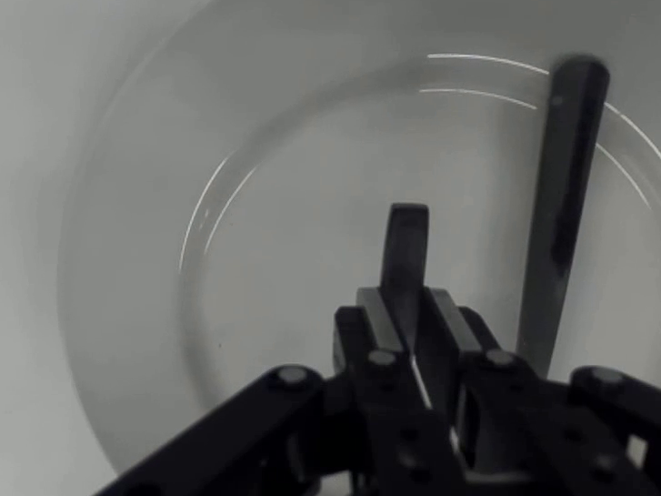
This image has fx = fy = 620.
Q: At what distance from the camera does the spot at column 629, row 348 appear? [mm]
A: Its depth is about 226 millimeters.
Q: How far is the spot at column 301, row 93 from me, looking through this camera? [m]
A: Roughly 0.202 meters.
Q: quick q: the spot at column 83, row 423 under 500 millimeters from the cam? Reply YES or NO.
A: YES
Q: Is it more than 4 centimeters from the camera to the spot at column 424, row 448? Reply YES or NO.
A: YES
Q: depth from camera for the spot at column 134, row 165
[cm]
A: Maybe 20.3 centimeters.
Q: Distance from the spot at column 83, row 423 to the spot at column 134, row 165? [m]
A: Approximately 0.122 meters.
